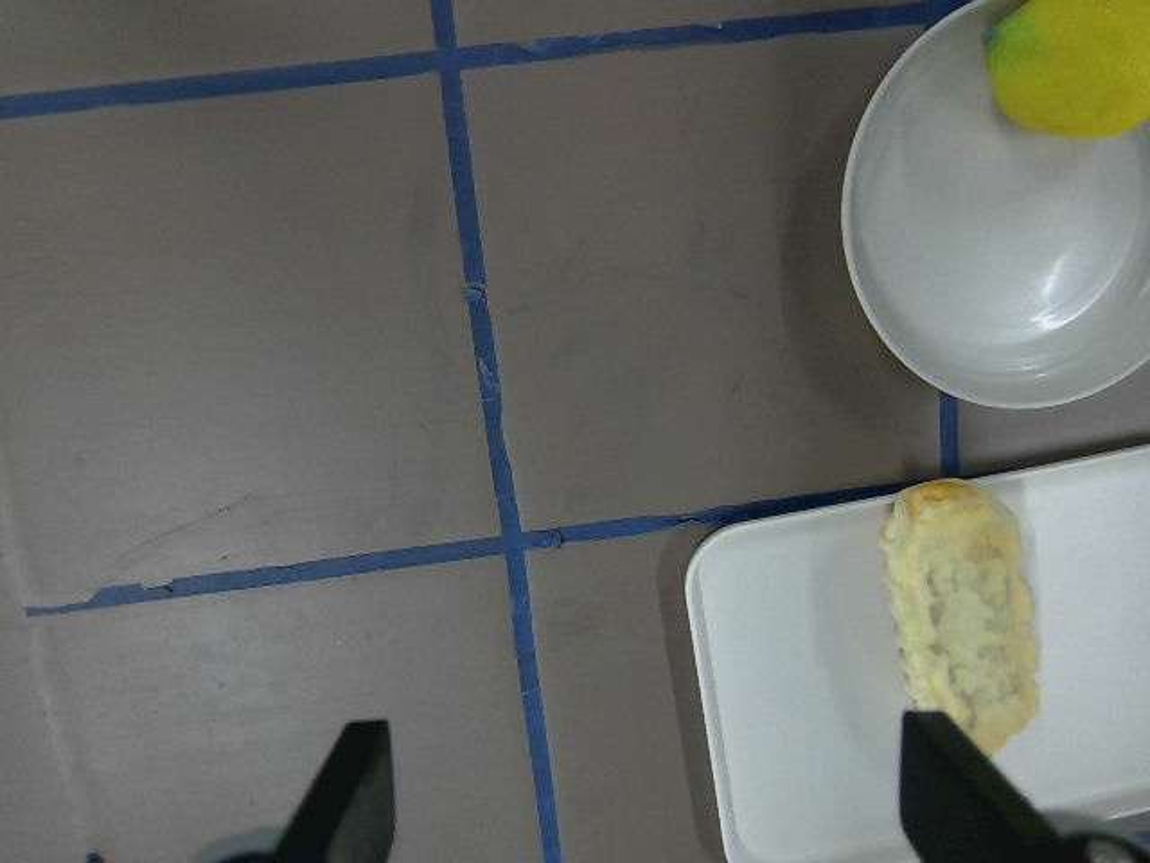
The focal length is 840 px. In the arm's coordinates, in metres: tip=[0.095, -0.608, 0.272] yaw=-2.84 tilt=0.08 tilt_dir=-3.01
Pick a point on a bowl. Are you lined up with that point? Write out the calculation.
Bowl: at (996, 238)
Going straight down, the gripper lands at: (562, 477)
Gap right in the image ≈ 0.224 m
Gap up in the image ≈ 0.119 m
Image right, in the arm's axes = (cos(yaw), sin(yaw)) = (cos(-2.84), sin(-2.84)) = (-0.955, -0.297)
Image up, in the arm's axes = (-sin(yaw), cos(yaw)) = (0.297, -0.955)
Move = gap right × image right + gap up × image up = 0.224 × (-0.955, -0.297) + 0.119 × (0.297, -0.955) = (-0.179, -0.180) m
Goal = tip + move = (0.095, -0.608) + (-0.179, -0.180) = (-0.084, -0.788) m
Distance to move = √((-0.179)² + (-0.180)²) = 0.254 m
Lined up (within 0.02 m)? 0.254 ≥ 0.02, so no
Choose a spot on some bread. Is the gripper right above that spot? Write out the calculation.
Bread: at (960, 594)
Going straight down, the gripper lands at: (562, 477)
Gap right in the image ≈ 0.194 m
Gap up in the image ≈ -0.058 m
Image right, in the arm's axes = (cos(yaw), sin(yaw)) = (cos(-2.84), sin(-2.84)) = (-0.955, -0.297)
Image up, in the arm's axes = (-sin(yaw), cos(yaw)) = (0.297, -0.955)
Move = gap right × image right + gap up × image up = 0.194 × (-0.955, -0.297) + (-0.058) × (0.297, -0.955) = (-0.202, -0.002) m
Goal = tip + move = (0.095, -0.608) + (-0.202, -0.002) = (-0.107, -0.610) m
Distance to move = √((-0.202)² + (-0.002)²) = 0.202 m
Lined up (within 0.02 m)? 0.202 ≥ 0.02, so no
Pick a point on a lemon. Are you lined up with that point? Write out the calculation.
Lemon: at (1068, 62)
Going straight down, the gripper lands at: (562, 477)
Gap right in the image ≈ 0.220 m
Gap up in the image ≈ 0.187 m
Image right, in the arm's axes = (cos(yaw), sin(yaw)) = (cos(-2.84), sin(-2.84)) = (-0.955, -0.297)
Image up, in the arm's axes = (-sin(yaw), cos(yaw)) = (0.297, -0.955)
Move = gap right × image right + gap up × image up = 0.220 × (-0.955, -0.297) + 0.187 × (0.297, -0.955) = (-0.155, -0.244) m
Goal = tip + move = (0.095, -0.608) + (-0.155, -0.244) = (-0.060, -0.852) m
Distance to move = √((-0.155)² + (-0.244)²) = 0.289 m
Lined up (within 0.02 m)? 0.289 ≥ 0.02, so no
